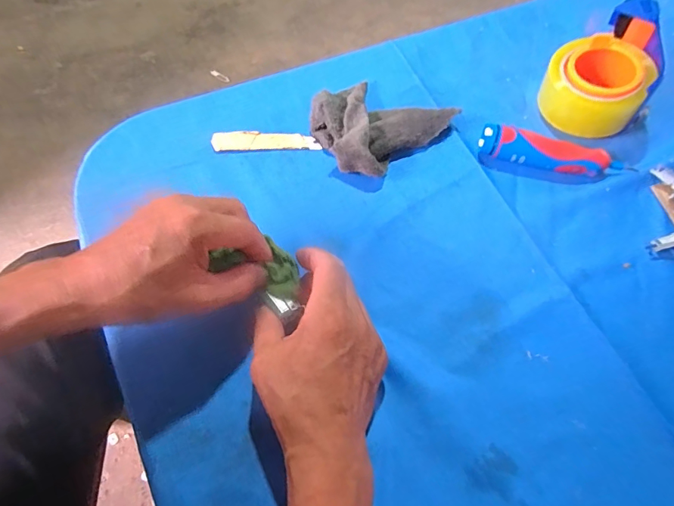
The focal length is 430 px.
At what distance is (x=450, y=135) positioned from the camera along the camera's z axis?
467 millimetres

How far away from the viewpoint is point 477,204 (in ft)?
1.40

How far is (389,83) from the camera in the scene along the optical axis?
0.51m

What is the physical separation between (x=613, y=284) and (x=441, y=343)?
16.9 centimetres

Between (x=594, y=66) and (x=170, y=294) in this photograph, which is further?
(x=594, y=66)

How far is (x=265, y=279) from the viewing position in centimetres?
33.3

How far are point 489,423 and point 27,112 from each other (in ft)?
5.17

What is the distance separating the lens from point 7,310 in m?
0.25

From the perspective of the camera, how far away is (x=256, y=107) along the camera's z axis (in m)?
0.48

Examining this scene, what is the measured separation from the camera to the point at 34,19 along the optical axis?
1.52 meters

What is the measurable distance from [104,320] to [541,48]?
22.88 inches

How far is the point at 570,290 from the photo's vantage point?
0.38 metres

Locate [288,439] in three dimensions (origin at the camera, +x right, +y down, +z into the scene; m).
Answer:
(-0.030, 0.117, 0.265)

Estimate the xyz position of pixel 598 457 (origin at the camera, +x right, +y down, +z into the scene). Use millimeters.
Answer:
(191, 150, 311)

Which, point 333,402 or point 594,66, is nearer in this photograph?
point 333,402

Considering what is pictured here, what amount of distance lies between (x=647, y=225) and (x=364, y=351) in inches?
12.76

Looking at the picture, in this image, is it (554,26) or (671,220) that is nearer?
(671,220)

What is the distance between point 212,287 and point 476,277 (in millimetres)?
230

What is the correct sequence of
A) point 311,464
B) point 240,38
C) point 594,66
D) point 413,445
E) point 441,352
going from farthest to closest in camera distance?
point 240,38, point 594,66, point 441,352, point 413,445, point 311,464

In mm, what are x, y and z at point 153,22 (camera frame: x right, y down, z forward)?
(-656, -821, 1548)

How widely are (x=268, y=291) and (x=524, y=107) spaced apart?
375 mm

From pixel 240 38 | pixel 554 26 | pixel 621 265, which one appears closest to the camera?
pixel 621 265

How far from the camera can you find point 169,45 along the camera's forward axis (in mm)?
1492
